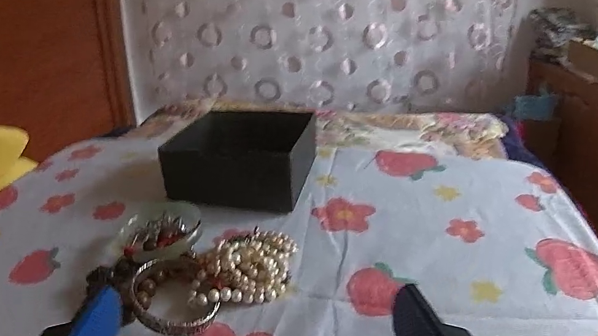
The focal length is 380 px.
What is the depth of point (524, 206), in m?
0.31
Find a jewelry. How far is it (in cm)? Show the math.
Location: (245, 268)
Opposite edges: (199, 270), (289, 262)
Size in the image = sqrt((289 - 199)^2 + (270 - 262)^2) = 90 px
True size ≈ 6.2 cm
Depth = focal length * true size / size in the image = 380 * 6.2 / 90 = 26.2 cm
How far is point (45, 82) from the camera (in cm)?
102.7
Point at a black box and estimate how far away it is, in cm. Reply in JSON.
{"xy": [249, 160], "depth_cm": 31.8}
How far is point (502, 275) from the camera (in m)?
0.23
